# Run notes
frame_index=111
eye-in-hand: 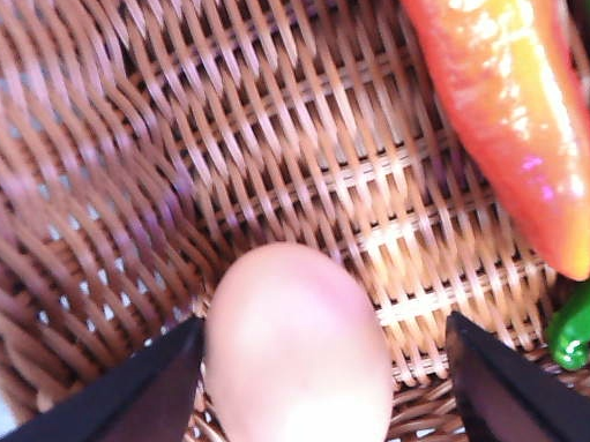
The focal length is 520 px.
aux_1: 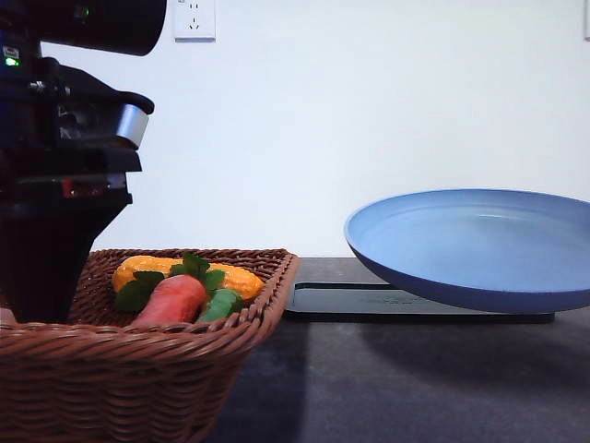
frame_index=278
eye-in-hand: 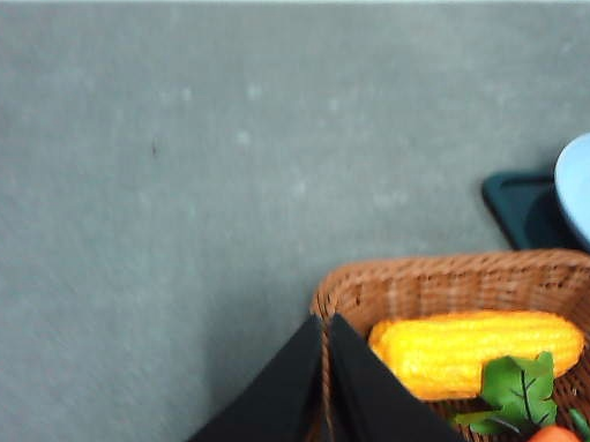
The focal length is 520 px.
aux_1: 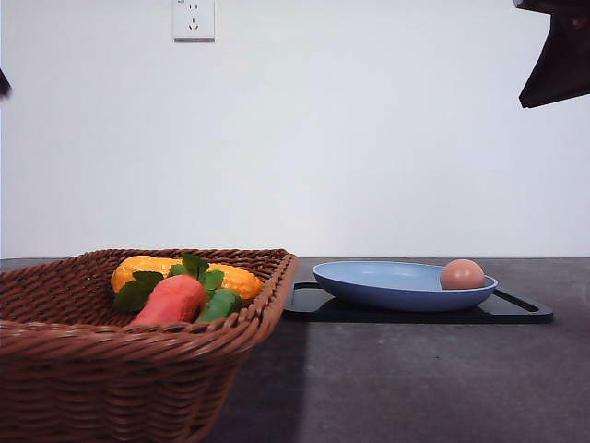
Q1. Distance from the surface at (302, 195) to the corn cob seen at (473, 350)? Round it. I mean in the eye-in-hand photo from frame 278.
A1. About 21 cm.

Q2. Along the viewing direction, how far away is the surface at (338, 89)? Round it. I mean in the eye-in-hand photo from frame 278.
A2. About 56 cm.

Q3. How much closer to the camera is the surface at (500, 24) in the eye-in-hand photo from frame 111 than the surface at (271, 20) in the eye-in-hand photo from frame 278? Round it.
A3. 55 cm.

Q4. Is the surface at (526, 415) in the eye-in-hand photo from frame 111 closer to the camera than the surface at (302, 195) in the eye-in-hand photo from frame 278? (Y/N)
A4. Y.

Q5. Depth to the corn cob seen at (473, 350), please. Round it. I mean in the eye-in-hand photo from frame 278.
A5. About 28 cm.

